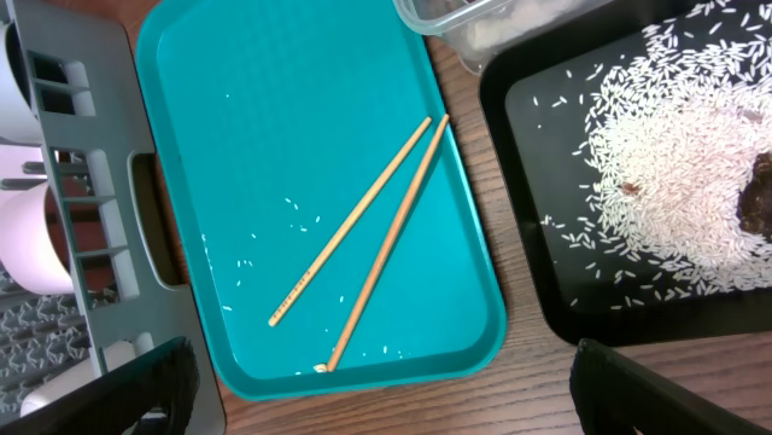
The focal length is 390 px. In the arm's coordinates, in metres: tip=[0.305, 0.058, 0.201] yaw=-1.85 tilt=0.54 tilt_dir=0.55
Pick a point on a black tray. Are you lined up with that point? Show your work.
Black tray: pixel (730, 313)
Going straight down, the gripper lands at: (500, 244)
Gap right in the picture ~ 0.130 m
Gap up in the picture ~ -0.030 m
Picture right, in the arm's axes = (cos(yaw), sin(yaw)) = (cos(-1.85), sin(-1.85)) = (-0.276, -0.961)
Picture up, in the arm's axes = (-sin(yaw), cos(yaw)) = (0.961, -0.276)
Move = gap right * picture right + gap up * picture up = 0.130 * (-0.276, -0.961) + (-0.030) * (0.961, -0.276) = (-0.065, -0.117) m
New position = tip + move = (0.305, 0.058) + (-0.065, -0.117) = (0.240, -0.059) m
Length of the move = sqrt((-0.065)**2 + (-0.117)**2) = 0.134 m
Lined up (within 0.02 m)? 0.134 >= 0.02, so no
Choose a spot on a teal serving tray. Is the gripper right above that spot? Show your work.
Teal serving tray: pixel (291, 91)
Going straight down, the gripper lands at: (500, 244)
Gap right in the picture ~ -0.185 m
Gap up in the picture ~ 0.128 m
Picture right, in the arm's axes = (cos(yaw), sin(yaw)) = (cos(-1.85), sin(-1.85)) = (-0.276, -0.961)
Picture up, in the arm's axes = (-sin(yaw), cos(yaw)) = (0.961, -0.276)
Move = gap right * picture right + gap up * picture up = -0.185 * (-0.276, -0.961) + 0.128 * (0.961, -0.276) = (0.174, 0.142) m
New position = tip + move = (0.305, 0.058) + (0.174, 0.142) = (0.479, 0.200) m
Length of the move = sqrt(0.174**2 + 0.142**2) = 0.225 m
Lined up (within 0.02 m)? 0.225 >= 0.02, so no
